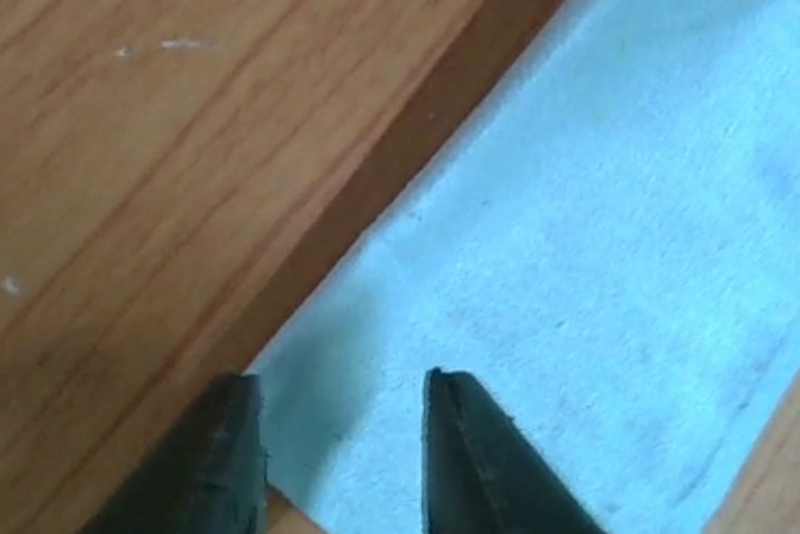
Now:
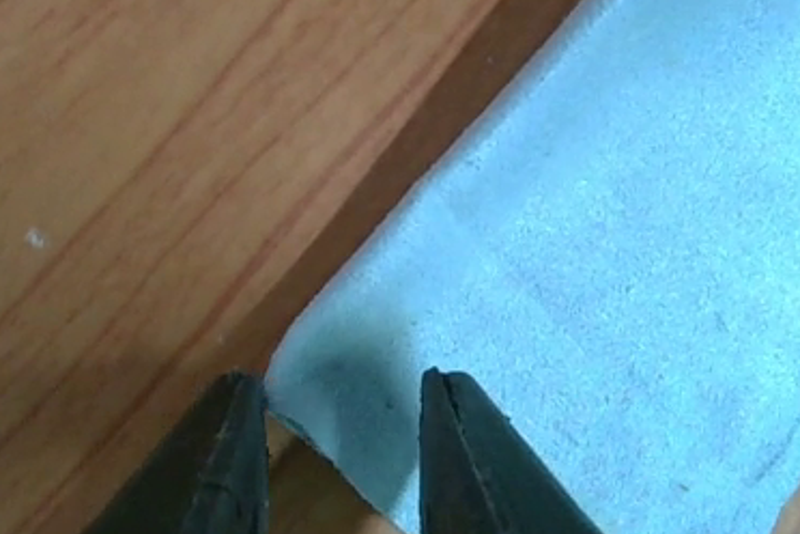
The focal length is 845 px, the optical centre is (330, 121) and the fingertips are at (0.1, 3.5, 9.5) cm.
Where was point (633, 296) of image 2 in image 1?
[563, 331]
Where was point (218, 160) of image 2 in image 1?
[180, 210]
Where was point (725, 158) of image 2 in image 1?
[648, 203]
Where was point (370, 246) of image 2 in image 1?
[325, 287]
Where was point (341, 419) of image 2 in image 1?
[298, 445]
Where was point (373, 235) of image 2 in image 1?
[328, 276]
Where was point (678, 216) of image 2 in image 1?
[605, 257]
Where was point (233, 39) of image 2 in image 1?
[194, 100]
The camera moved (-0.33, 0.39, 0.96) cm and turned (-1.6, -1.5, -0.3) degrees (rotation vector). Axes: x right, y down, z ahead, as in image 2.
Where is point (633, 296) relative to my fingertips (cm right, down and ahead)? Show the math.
Match in image 1: (563, 331)
Lens distortion: small
Without the rotation = (563, 331) rotated by (1.6, 1.5, 0.3) degrees = (584, 309)
Shift in x = 584 - 633 = -49 px
Pixels from centre = 584 - 330 = 254 px
Depth = (focal length * move right - pixels from centre * move ahead) / shift = (845 * (-0.33) - 254 * 0.96) / (-49) = (-278.85 - 243.84) / (-49) = -522.69 / (-49) = 10.7 cm
Right of the camera = (x - centre x) * depth / focal length = (633 - 330) * 10.7 / 845 = 3.8 cm
Down from the camera = (y - centre y) * depth / focal length = (296 - 121) * 10.7 / 845 = 2.2 cm
From the fingertips = (right, down, depth) - fingertips = (3.8, 2.2, 10.7) - (0.1, 3.5, 9.5) = (3.7, -1.3, 1.2) cm
Between the fingers? no
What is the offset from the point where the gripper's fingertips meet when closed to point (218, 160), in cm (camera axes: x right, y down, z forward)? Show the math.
Match in image 1: (180, 210)
Lens distortion: small
Without the rotation = (180, 210) rotated by (1.6, 1.5, 0.3) degrees = (203, 185)
Shift in y = 185 - 160 = 25 px
Pixels from centre = 185 - 121 = 64 px
Depth = (focal length * move down - pixels from centre * move ahead) / shift = (845 * 0.39 - 64 * 0.96) / 25 = (329.55 - 61.44) / 25 = 268.11 / 25 = 10.7 cm
Right of the camera = (x - centre x) * depth / focal length = (218 - 330) * 10.7 / 845 = -1.4 cm
Down from the camera = (y - centre y) * depth / focal length = (160 - 121) * 10.7 / 845 = 0.5 cm
From the fingertips = (right, down, depth) - fingertips = (-1.4, 0.5, 10.7) - (0.1, 3.5, 9.5) = (-1.5, -3.0, 1.2) cm
Between the fingers? no
